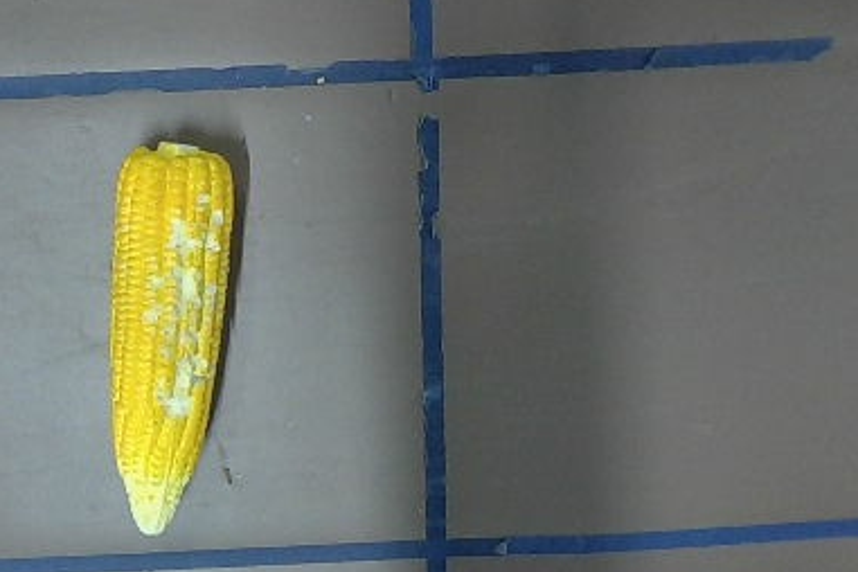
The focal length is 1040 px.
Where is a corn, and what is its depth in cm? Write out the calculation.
Location: (174, 190)
Endpoints: (153, 535), (179, 146)
Size in pixels = √((179 − 153)² + (535 − 146)²) = 390 px
Real size ≈ 18.3 cm
Distance from the camera = focal length × real size / size in pixels = 1040 × 18.3 / 390 = 48.8 cm
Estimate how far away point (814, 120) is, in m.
0.482
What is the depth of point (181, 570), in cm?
53.0
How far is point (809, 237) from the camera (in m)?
0.493
